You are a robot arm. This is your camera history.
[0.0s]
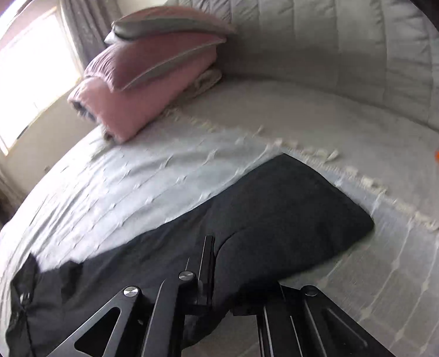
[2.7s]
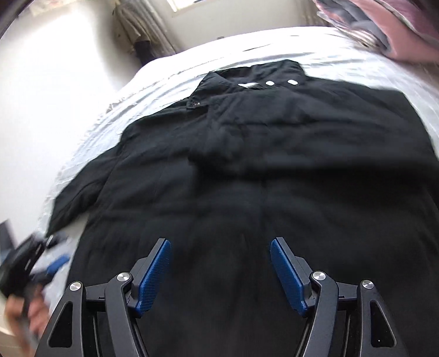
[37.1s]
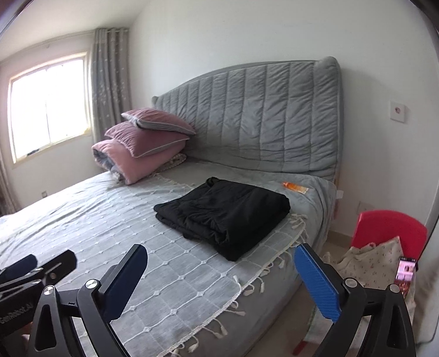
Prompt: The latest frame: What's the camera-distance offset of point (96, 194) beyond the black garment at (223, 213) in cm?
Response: 49.0 cm.

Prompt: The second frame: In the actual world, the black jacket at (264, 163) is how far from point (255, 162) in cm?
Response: 1.2 cm.

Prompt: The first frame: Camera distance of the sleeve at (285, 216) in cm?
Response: 17.8 cm.

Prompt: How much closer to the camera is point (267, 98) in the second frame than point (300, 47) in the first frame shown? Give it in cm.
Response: 17.2 cm.

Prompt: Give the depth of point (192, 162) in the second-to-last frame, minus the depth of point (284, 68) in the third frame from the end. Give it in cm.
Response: -28.6 cm.

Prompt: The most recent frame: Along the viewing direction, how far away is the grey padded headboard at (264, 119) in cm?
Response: 98.6 cm.

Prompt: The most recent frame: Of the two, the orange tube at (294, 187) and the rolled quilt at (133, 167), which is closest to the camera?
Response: The orange tube.

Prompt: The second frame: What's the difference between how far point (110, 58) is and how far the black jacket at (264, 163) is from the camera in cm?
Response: 120.7 cm.

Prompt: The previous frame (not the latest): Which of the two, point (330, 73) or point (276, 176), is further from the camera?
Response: Point (330, 73).

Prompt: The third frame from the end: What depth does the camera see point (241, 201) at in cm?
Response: 22.3 cm.

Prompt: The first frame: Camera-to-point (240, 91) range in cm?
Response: 61.5 cm.

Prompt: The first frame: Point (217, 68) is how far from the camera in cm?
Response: 74.1 cm.

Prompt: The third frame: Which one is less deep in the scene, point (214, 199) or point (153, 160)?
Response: Point (214, 199).

